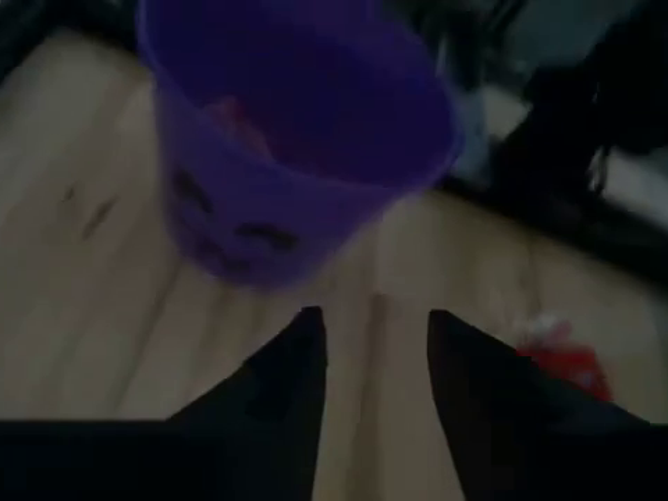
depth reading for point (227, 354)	0.235 m
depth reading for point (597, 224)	0.398 m
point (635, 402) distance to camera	0.332 m
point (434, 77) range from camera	0.231 m
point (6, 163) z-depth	0.242 m
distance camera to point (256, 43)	0.252 m
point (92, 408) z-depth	0.200 m
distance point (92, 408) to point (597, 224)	0.408 m
